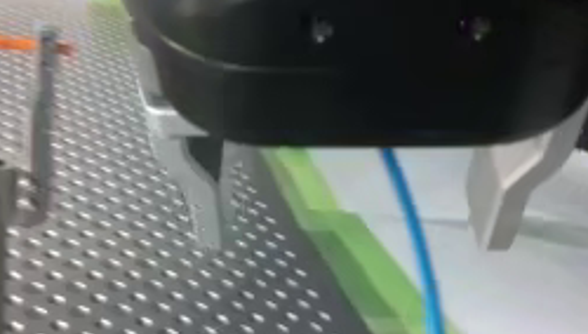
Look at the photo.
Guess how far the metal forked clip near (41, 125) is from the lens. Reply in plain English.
The metal forked clip near (41, 125) sits 21.8 cm from the camera.
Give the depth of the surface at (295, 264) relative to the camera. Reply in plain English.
Looking through the camera, the surface at (295, 264) is about 43.6 cm away.
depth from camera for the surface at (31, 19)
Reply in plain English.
In this image, the depth of the surface at (31, 19) is roughly 72.8 cm.
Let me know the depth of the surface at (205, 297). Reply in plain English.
The camera sees the surface at (205, 297) at a depth of 38.9 cm.
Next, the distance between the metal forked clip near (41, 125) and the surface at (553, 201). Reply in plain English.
In the real scene, the metal forked clip near (41, 125) and the surface at (553, 201) are separated by 52.3 cm, point to point.
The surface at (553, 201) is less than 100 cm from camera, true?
yes
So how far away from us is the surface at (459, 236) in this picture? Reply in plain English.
In camera coordinates, the surface at (459, 236) has a depth of 52.4 cm.
